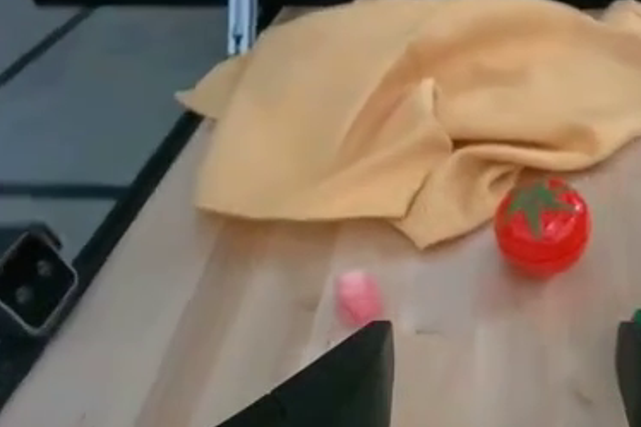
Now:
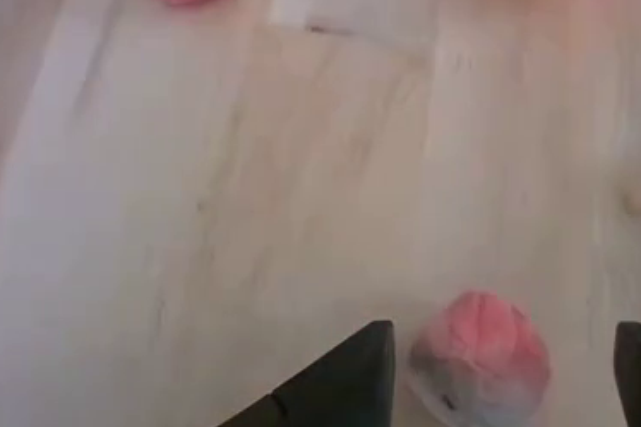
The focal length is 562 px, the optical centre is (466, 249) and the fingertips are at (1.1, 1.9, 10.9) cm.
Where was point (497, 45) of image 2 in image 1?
[505, 331]
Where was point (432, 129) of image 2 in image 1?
[477, 374]
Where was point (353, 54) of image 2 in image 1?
[437, 343]
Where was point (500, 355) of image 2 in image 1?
out of view
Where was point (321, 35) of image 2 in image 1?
[421, 335]
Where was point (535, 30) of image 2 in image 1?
[523, 321]
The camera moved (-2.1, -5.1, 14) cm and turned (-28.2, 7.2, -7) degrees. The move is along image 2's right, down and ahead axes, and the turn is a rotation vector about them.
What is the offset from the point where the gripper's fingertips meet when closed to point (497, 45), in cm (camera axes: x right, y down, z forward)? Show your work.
Same point in image 1: (505, 331)
Lens distortion: small
Without the rotation = (505, 331) rotated by (28.2, -7.2, 7) degrees = (440, 46)
Shift in x = 440 - 497 = -57 px
Pixels from centre = 440 - 466 = -26 px
Depth = (focal length * move right - pixels from centre * move ahead) / shift = (562 * (-2.1) - (-26) * 14) / (-57) = (-1180.2 - (-364)) / (-57) = -816.2 / (-57) = 14.3 cm
Right of the camera = (x - centre x) * depth / focal length = (497 - 466) * 14.3 / 562 = 0.8 cm
Down from the camera = (y - centre y) * depth / focal length = (45 - 249) * 14.3 / 562 = -5.2 cm
Offset = (right, down, depth) - fingertips = (0.8, -5.2, 14.3) - (1.1, 1.9, 10.9) = (-0.3, -7.1, 3.4) cm
Between the fingers? no
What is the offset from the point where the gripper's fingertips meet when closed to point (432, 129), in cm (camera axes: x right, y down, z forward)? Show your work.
Same point in image 1: (477, 374)
Lens distortion: small
Without the rotation = (477, 374) rotated by (28.2, -7.2, 7) degrees = (406, 88)
Shift in y = 88 - 129 = -41 px
Pixels from centre = 88 - 249 = -161 px
Depth = (focal length * move down - pixels from centre * move ahead) / shift = (562 * (-5.1) - (-161) * 14) / (-41) = (-2866.2 - (-2254)) / (-41) = -612.2 / (-41) = 14.9 cm
Right of the camera = (x - centre x) * depth / focal length = (432 - 466) * 14.9 / 562 = -0.9 cm
Down from the camera = (y - centre y) * depth / focal length = (129 - 249) * 14.9 / 562 = -3.2 cm
Offset = (right, down, depth) - fingertips = (-0.9, -3.2, 14.9) - (1.1, 1.9, 10.9) = (-2.0, -5.1, 4.0) cm
Between the fingers? no
